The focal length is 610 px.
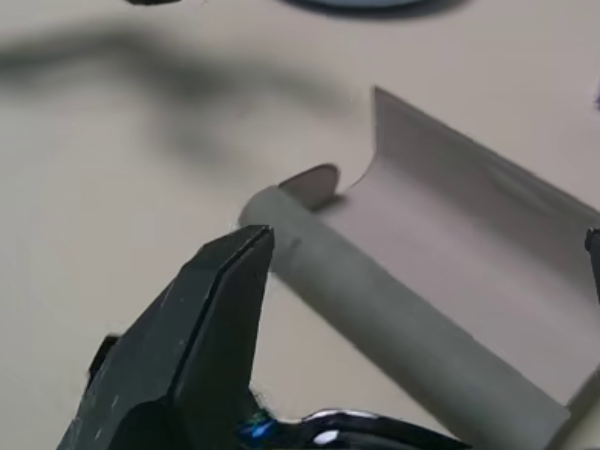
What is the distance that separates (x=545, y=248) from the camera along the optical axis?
0.250 m

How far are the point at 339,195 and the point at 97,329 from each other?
12.6 cm

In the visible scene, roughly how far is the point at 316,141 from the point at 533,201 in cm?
13.4

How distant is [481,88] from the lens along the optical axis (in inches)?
15.09

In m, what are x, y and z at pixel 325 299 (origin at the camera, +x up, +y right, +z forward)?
(-0.029, 0.010, 0.238)

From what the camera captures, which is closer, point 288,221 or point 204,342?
point 204,342

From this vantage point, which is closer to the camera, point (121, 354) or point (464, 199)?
point (121, 354)

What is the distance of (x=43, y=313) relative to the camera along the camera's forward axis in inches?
9.81

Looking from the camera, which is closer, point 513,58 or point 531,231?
point 531,231

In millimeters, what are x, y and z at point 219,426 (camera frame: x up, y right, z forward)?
(-31, -12, 95)

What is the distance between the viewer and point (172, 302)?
98 mm

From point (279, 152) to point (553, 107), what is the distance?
0.585 feet

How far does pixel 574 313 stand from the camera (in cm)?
24.4

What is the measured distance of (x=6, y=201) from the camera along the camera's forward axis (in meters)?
0.299

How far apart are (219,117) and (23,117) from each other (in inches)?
4.25

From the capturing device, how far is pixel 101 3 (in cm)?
46.9

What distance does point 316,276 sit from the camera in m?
0.241

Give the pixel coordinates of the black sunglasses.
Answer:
[363, 430]
